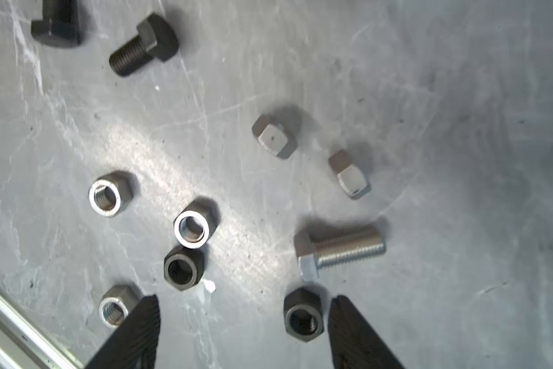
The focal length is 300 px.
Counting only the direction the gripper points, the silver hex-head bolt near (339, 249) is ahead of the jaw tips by 2.5 inches.
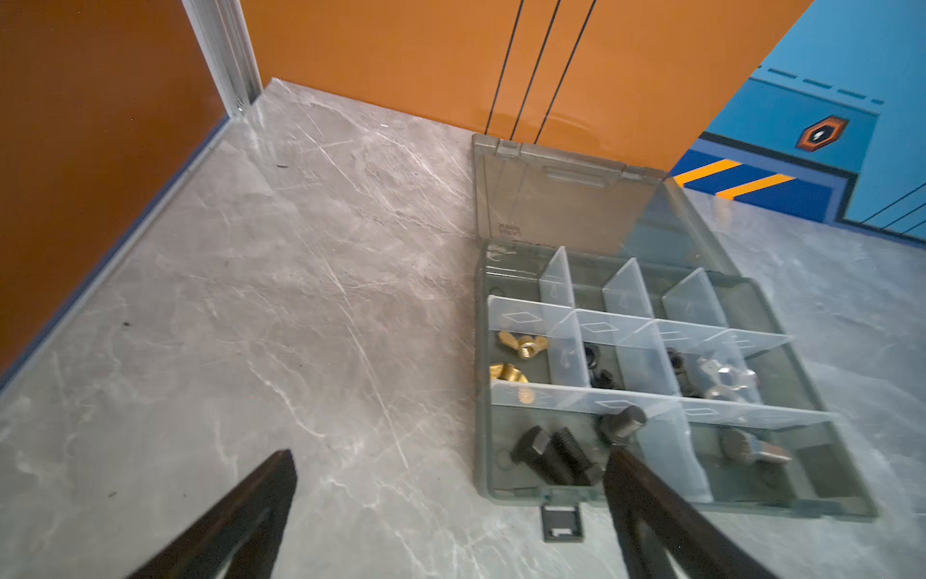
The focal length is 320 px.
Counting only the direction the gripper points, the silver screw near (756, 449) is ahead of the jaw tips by 5.0 inches.
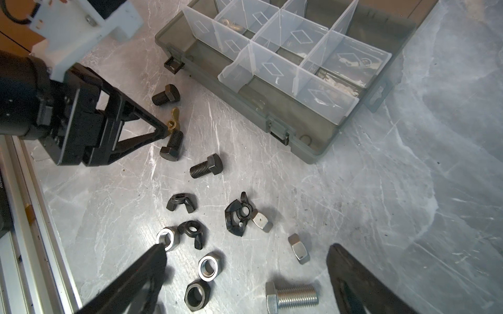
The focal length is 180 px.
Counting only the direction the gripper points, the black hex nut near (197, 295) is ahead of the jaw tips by 1.8 inches.
